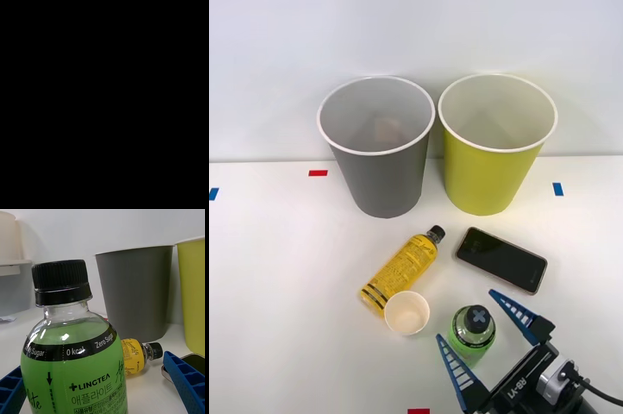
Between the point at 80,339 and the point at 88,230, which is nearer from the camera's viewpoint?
the point at 80,339

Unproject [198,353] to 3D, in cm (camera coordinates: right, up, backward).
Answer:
(20.2, -8.7, -35.0)

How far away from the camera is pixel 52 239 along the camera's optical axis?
755 millimetres

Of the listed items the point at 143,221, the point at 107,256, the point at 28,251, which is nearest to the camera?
the point at 107,256

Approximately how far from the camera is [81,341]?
10.5 cm

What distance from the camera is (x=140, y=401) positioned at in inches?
9.99

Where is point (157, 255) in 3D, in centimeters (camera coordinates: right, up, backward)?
(11.8, 12.0, -35.7)

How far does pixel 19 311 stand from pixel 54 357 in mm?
1166

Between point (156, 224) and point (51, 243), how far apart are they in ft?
1.62

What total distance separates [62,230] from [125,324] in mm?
515

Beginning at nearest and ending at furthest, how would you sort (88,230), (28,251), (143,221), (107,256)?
(107,256)
(143,221)
(88,230)
(28,251)

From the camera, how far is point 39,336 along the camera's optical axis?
0.11 meters

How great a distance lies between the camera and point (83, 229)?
0.63 metres

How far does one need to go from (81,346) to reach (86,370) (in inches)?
0.57

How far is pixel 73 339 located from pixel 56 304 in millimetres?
25

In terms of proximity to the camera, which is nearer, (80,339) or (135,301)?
(80,339)

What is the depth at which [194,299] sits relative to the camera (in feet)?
1.05

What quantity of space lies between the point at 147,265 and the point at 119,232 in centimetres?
24.6

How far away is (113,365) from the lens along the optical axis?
11.0cm

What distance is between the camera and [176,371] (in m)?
0.12

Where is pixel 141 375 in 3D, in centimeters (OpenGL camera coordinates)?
(7.1, -11.9, -31.0)

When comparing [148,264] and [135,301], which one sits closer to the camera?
[148,264]

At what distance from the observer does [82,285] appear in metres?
0.11
